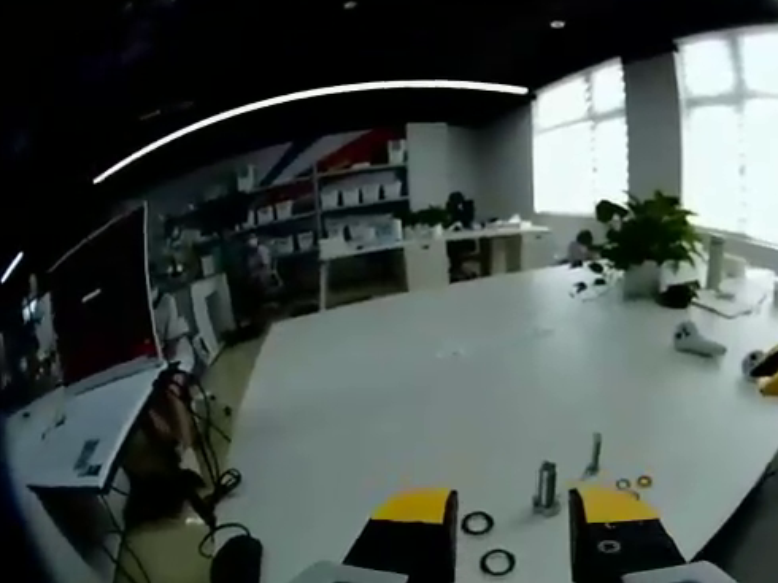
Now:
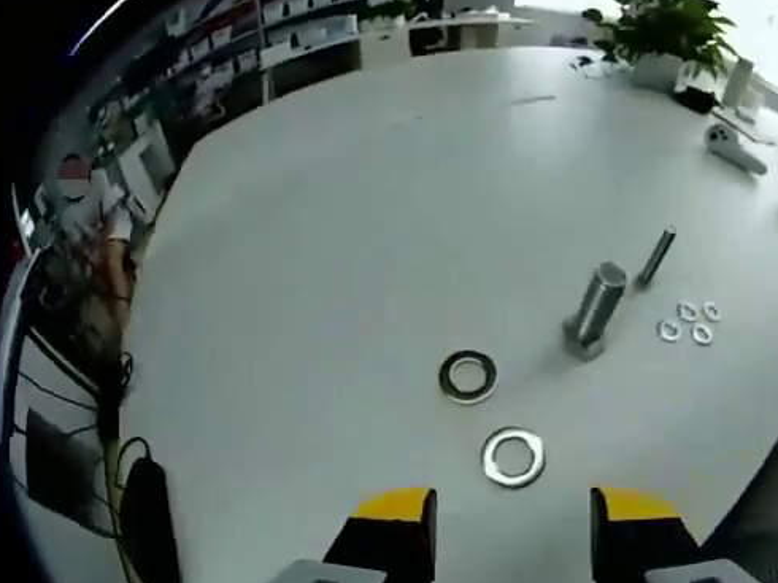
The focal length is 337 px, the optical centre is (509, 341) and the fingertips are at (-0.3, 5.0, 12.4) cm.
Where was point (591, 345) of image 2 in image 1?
[549, 508]
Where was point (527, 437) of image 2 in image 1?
[507, 554]
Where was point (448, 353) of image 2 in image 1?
[467, 512]
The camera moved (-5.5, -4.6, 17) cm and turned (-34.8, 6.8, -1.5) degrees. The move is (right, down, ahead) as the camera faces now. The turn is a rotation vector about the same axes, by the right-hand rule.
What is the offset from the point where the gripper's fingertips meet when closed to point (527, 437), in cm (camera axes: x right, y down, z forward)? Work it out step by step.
Match in image 1: (507, 554)
Lens distortion: too large to triangulate
Estimated depth ≈ 19.1 cm
Right of the camera ≈ 1.0 cm
Down from the camera ≈ 5.6 cm
From the fingertips = (right, down, depth) - fingertips = (1.0, 5.6, 19.1) - (-0.3, 5.0, 12.4) = (1.3, 0.6, 6.7) cm
Between the fingers? no
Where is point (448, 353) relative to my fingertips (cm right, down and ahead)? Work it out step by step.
Match in image 1: (467, 512)
Lens distortion: too large to triangulate
Estimated depth ≈ 21.8 cm
Right of the camera = (x - centre x) * depth / focal length = (448 - 509) * 21.8 / 337 = -3.9 cm
Down from the camera = (y - centre y) * depth / focal length = (353 - 341) * 21.8 / 337 = 0.8 cm
From the fingertips = (right, down, depth) - fingertips = (-3.9, 0.8, 21.8) - (-0.3, 5.0, 12.4) = (-3.6, -4.2, 9.4) cm
Between the fingers? no
